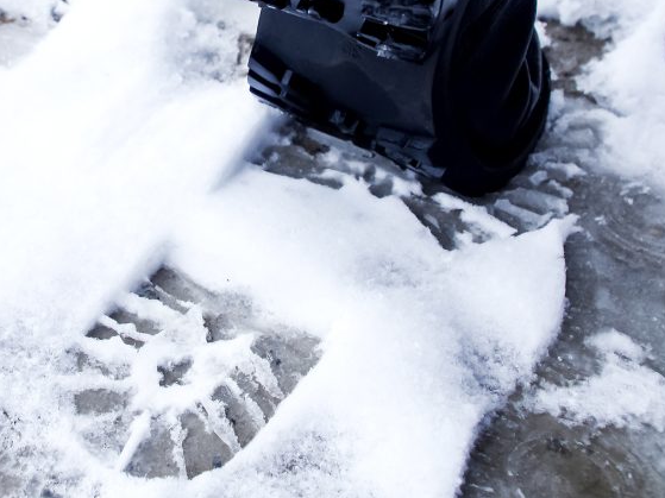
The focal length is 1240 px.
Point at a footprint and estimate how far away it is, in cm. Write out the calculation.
Pixel: (183, 377)
Endpoints: (77, 413), (313, 336)
Span in pixels = √((313 − 77)² + (413 − 336)²) = 248 px
Physical span ≈ 9.9 cm
Depth = focal length × physical span / span in pixels = 1240 × 9.9 / 248 = 49.5 cm
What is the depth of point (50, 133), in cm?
58.6
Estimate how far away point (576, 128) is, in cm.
60.1
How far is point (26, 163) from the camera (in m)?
0.570
